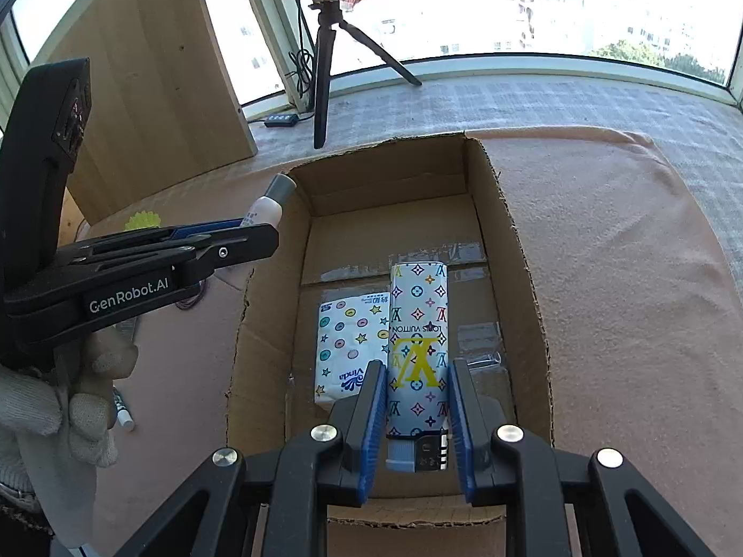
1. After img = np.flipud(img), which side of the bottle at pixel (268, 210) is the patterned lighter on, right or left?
Right.
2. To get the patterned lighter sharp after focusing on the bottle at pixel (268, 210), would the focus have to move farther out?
No.
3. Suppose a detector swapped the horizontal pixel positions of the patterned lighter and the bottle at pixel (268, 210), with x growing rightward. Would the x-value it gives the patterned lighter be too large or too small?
Too small.
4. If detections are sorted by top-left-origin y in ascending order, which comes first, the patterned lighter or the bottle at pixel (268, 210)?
The bottle.
